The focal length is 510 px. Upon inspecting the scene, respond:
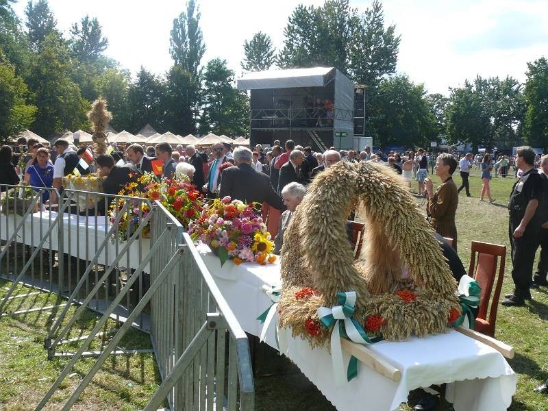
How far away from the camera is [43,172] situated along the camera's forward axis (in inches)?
360

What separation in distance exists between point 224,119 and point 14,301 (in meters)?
56.2

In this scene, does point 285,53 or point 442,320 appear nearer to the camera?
point 442,320

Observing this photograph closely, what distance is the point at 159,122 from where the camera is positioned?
5866cm

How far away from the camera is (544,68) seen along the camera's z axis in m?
66.9

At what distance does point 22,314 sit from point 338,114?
25715mm

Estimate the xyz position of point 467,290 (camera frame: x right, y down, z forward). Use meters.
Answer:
(1.20, 0.52, 3.14)

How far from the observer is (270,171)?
518 inches

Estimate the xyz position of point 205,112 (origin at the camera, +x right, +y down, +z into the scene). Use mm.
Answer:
(-8356, -11379, 62188)

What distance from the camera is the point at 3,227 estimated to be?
7.92 m

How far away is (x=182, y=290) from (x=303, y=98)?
28795mm

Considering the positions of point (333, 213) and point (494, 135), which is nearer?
point (333, 213)

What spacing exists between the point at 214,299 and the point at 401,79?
65.9 meters

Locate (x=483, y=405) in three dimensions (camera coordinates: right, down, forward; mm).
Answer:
(1149, 1100, 2785)

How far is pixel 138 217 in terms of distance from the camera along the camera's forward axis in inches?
227

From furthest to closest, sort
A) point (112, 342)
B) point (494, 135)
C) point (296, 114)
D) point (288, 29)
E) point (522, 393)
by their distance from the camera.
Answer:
1. point (494, 135)
2. point (288, 29)
3. point (296, 114)
4. point (522, 393)
5. point (112, 342)

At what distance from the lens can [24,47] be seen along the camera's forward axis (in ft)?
188

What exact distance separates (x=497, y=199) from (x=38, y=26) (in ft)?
251

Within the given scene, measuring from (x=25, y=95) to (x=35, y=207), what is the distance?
39.3 m

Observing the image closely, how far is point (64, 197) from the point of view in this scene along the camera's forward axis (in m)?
6.50

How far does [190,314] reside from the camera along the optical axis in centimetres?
269

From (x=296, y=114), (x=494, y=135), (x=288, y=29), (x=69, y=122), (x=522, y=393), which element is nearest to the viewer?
(x=522, y=393)

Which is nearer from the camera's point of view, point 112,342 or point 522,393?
point 112,342
